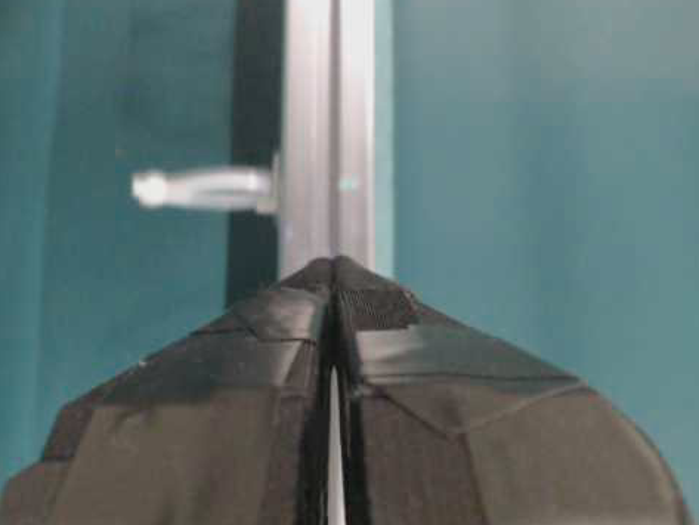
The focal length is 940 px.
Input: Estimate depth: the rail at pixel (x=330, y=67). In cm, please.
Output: That's 31.1 cm.
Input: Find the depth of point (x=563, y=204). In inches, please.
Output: 13.7 in or so.
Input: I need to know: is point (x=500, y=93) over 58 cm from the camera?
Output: No.
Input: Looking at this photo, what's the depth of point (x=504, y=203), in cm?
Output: Looks like 34.8 cm.
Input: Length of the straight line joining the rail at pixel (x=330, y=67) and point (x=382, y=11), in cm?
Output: Best guess: 5.6 cm.
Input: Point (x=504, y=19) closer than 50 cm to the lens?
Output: Yes.
